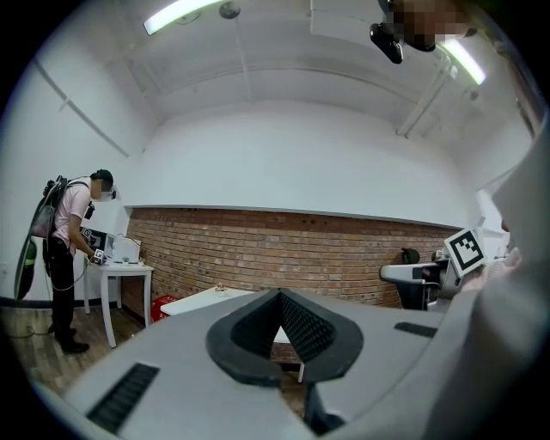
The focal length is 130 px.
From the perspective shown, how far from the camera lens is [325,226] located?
3.589 feet

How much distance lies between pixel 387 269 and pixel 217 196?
3.856 feet

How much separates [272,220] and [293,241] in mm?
258

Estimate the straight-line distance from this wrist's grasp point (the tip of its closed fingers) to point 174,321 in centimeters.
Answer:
8.8

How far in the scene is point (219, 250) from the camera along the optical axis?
3.528 feet

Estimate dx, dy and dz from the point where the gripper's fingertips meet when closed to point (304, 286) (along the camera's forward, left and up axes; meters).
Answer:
(0.854, -0.214, -0.468)

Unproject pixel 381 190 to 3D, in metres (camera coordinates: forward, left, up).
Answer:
(1.006, -0.987, 0.295)

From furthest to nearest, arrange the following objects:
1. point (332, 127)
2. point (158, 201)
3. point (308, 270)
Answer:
point (332, 127) > point (158, 201) > point (308, 270)

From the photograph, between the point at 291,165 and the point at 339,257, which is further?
the point at 291,165

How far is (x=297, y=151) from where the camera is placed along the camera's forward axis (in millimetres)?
1138

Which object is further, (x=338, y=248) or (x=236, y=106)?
(x=236, y=106)

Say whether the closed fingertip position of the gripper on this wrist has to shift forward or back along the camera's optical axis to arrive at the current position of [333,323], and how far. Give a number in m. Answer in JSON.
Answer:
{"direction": "back", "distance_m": 0.057}

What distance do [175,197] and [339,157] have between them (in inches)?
64.92

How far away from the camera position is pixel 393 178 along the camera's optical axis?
1033mm

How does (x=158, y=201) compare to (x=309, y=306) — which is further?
(x=158, y=201)

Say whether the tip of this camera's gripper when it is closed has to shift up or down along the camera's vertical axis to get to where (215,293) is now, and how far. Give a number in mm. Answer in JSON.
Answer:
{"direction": "down", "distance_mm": 456}

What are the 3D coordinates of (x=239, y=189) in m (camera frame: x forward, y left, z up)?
(1.069, 0.321, 0.277)

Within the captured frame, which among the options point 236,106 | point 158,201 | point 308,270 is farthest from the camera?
point 236,106

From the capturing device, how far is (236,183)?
1.086 meters

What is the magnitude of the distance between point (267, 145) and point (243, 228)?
2.770 feet

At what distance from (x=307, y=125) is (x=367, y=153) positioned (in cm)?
72.6

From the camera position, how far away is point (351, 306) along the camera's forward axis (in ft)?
0.223

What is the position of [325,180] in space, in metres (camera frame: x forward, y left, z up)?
(1.046, -0.415, 0.359)

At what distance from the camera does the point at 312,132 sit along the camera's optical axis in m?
1.202

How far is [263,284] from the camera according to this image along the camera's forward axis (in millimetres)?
982

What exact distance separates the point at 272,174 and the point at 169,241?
124.6cm

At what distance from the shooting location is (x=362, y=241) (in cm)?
103.8
